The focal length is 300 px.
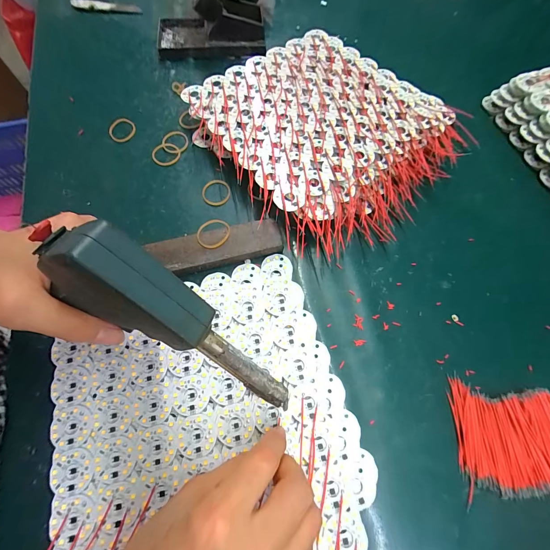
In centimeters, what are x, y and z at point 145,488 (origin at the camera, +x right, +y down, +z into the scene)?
(-9.7, 15.9, 22.4)

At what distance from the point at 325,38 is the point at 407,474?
492mm

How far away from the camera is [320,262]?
1.005 feet

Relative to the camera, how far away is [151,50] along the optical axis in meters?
0.404

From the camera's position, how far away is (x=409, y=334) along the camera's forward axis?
0.282 meters

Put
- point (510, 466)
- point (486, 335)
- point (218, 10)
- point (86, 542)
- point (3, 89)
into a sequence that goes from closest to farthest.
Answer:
point (86, 542)
point (510, 466)
point (486, 335)
point (218, 10)
point (3, 89)

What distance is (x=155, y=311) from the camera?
15.4 centimetres

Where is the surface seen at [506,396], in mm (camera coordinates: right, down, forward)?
(195, 102, 251)

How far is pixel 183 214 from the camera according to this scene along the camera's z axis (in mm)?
321

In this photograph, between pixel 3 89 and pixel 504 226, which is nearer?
pixel 504 226

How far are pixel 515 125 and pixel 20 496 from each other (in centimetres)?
60.9

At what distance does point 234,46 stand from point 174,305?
0.402 metres

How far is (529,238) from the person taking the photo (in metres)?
0.321

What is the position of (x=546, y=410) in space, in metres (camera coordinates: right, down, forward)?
(0.223, 0.112, 0.245)

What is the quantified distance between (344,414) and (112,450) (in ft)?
0.611

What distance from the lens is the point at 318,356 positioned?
0.881 feet

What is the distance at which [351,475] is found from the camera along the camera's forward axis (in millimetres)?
233

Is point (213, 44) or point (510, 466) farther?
point (213, 44)

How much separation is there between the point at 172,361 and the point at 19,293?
12.4 centimetres

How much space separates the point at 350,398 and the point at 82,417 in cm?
21.9

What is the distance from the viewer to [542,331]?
0.927ft

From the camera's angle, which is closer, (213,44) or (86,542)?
(86,542)

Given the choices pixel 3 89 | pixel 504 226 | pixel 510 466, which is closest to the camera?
pixel 510 466
